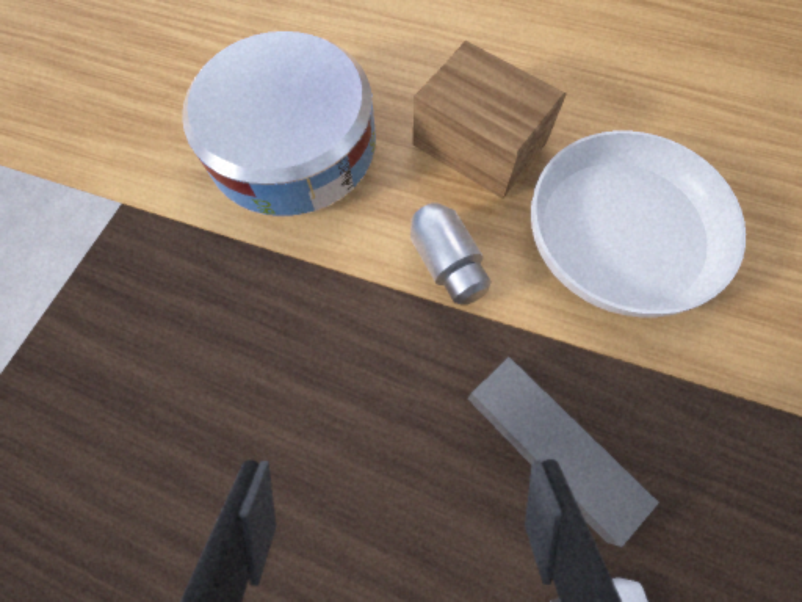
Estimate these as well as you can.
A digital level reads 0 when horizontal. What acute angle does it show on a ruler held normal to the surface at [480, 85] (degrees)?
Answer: 90 degrees
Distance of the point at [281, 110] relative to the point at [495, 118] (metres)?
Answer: 0.09 m
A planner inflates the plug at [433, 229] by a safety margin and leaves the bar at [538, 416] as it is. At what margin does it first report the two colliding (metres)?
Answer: 0.03 m
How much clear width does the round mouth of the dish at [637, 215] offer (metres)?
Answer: 0.09 m
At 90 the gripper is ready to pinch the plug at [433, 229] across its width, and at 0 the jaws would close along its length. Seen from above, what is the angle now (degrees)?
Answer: 64 degrees
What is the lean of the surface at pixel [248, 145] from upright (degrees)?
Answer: 90 degrees
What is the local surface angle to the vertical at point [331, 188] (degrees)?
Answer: 0 degrees
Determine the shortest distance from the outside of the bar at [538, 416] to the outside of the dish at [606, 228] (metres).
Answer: 0.04 m
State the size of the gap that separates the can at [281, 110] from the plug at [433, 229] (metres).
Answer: 0.03 m
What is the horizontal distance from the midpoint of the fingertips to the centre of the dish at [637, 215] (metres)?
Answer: 0.15 m
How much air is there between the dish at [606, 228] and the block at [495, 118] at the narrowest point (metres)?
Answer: 0.01 m
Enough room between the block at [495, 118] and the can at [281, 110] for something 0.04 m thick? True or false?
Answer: False
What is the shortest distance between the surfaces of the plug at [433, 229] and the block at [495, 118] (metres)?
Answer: 0.03 m
